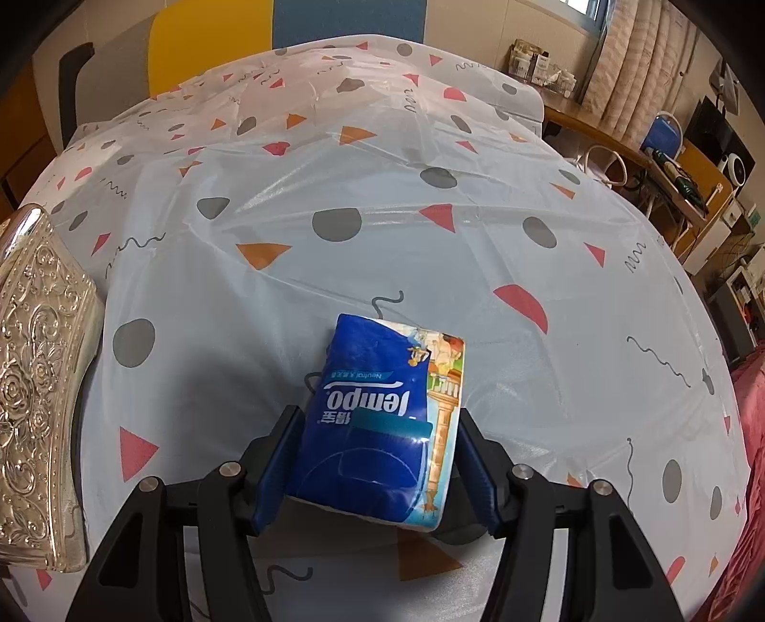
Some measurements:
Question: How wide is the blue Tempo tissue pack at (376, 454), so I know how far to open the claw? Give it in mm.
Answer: 51 mm

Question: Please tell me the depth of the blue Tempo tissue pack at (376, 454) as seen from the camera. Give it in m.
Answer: 0.085 m

